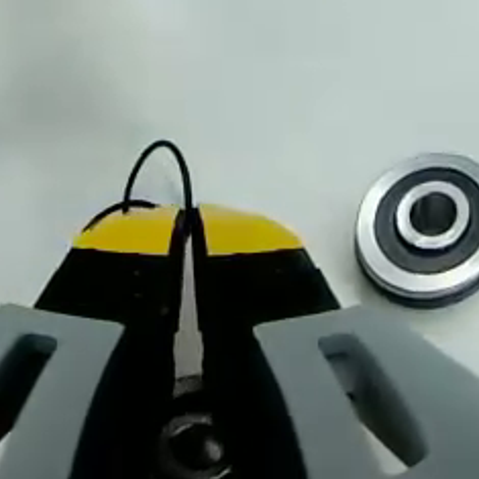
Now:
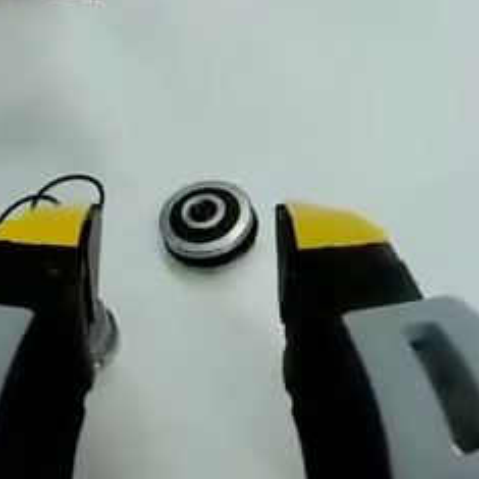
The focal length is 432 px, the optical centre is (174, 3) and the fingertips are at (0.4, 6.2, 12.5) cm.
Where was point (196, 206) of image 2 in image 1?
[421, 201]
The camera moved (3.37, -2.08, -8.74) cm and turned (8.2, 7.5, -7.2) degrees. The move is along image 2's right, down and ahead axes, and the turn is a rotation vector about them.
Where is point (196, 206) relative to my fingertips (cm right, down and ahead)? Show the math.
In image 1: (421, 201)
Lens distortion: too large to triangulate
Depth by eye: about 17.5 cm
Right of the camera: about 1.0 cm
Down from the camera: about 8.9 cm
From the fingertips = (right, down, depth) - fingertips = (1.0, 8.9, 17.5) - (0.4, 6.2, 12.5) = (0.6, 2.7, 5.0) cm
Would closing now pinch that exact spot? no
